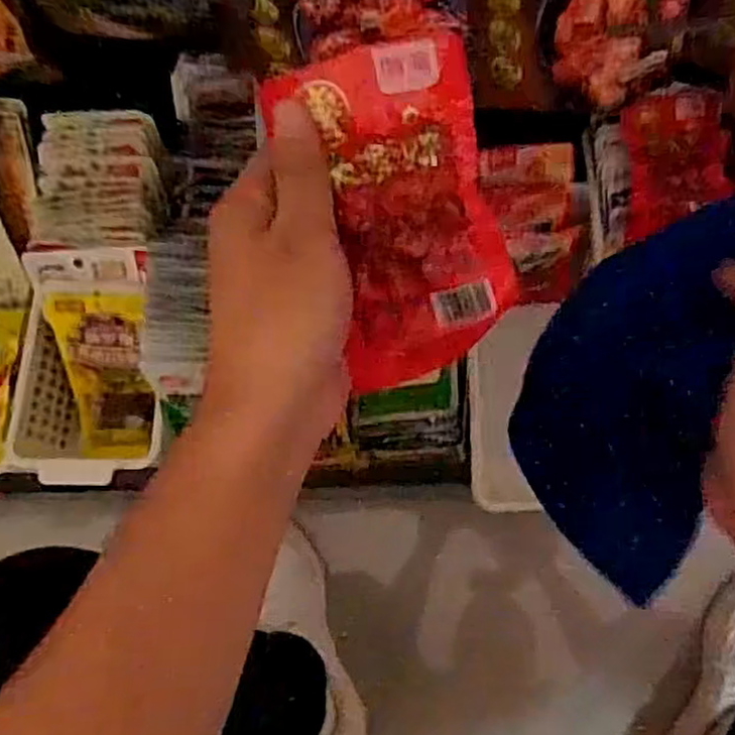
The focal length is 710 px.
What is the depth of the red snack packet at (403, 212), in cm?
29.6
